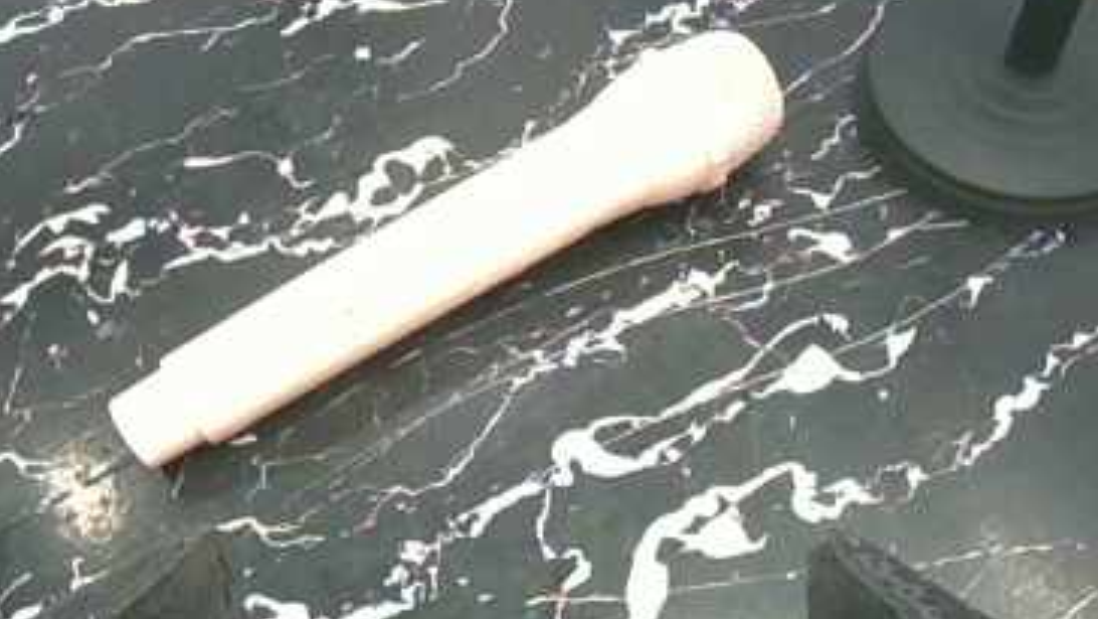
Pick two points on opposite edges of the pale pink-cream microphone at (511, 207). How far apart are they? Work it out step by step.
Actual size ≈ 23.1 cm
Edge pixels: (113, 412), (773, 73)
Apparent size = √((773 − 113)² + (412 − 73)²) = 742 px
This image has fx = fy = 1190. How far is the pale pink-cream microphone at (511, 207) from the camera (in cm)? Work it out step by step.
Distance = focal length × actual size / apparent size = 1190 × 23.1 / 742 = 37.0 cm
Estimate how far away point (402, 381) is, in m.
0.383
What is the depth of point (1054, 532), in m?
0.339
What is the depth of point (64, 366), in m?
0.399
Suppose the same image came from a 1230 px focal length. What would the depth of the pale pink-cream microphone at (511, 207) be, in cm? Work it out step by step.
Distance = focal length × actual size / apparent size = 1230 × 23.1 / 742 = 38.3 cm
